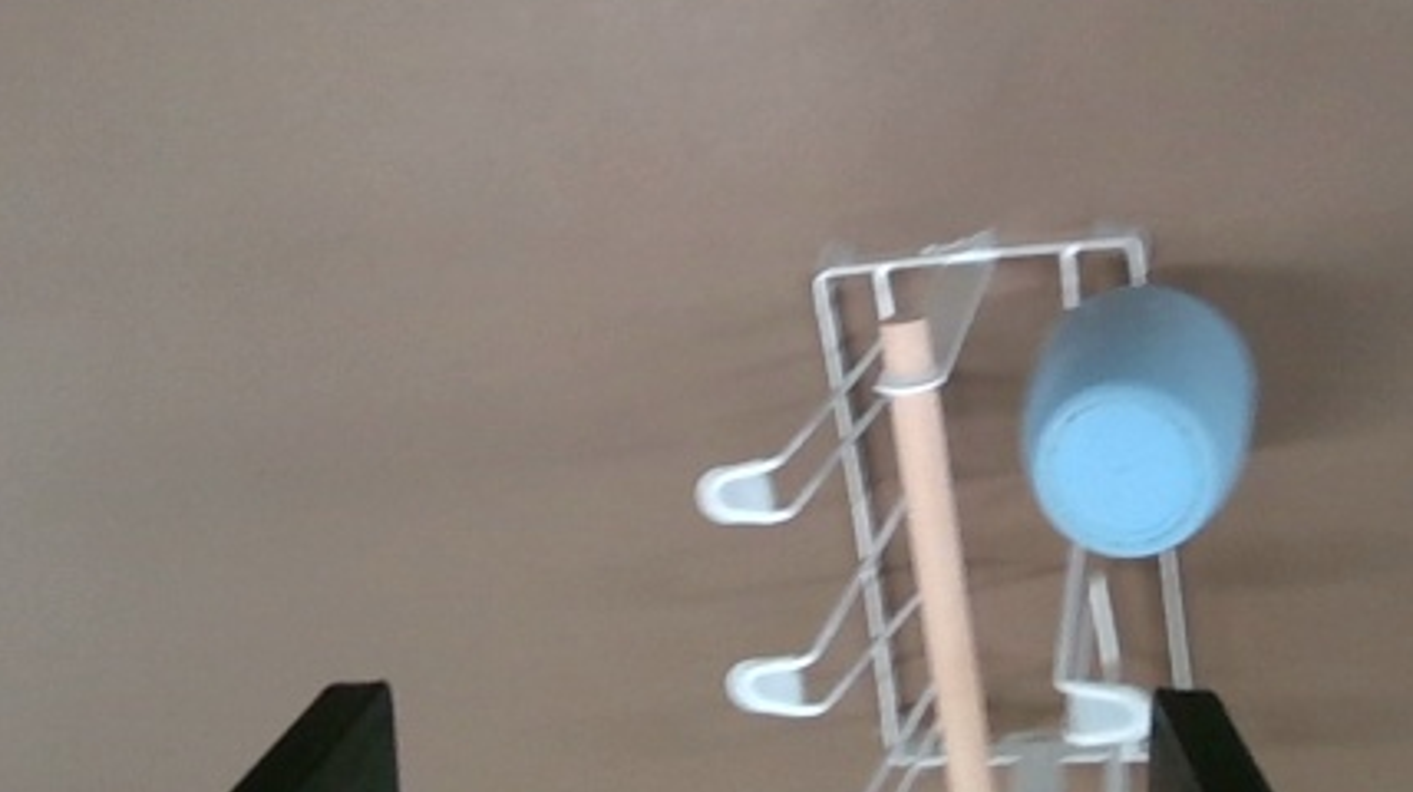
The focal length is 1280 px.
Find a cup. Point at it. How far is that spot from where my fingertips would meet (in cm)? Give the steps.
Where the fingertips would meet: at (771, 765), depth ≈ 16.4 cm
Cup: at (1137, 420), depth ≈ 36.4 cm
Forward = object depth - fingertip depth = 36.4 - 16.4 = 20.0 cm
Right of the fingertips ≈ 9.1 cm
Down from the fingertips ≈ -2.3 cm
Straight-line distance = sqrt(forward^2 + right^2 + down^2) = sqrt(20.0^2 + 9.1^2 + (-2.3)^2) = 22.1 cm
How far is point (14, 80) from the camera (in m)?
0.606
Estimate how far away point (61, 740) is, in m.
0.691
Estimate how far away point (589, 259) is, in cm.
56.5
